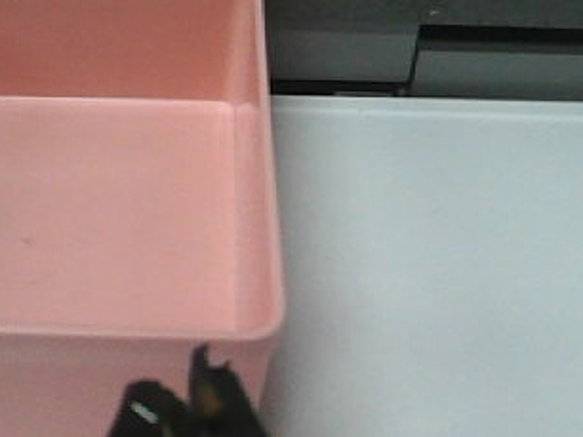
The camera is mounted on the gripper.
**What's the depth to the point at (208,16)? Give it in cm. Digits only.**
57.0

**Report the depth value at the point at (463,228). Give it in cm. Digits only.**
53.1

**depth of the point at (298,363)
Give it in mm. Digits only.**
441

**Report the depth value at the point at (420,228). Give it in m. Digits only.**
0.528

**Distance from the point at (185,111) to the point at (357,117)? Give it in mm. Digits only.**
110

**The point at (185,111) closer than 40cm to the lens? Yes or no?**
no

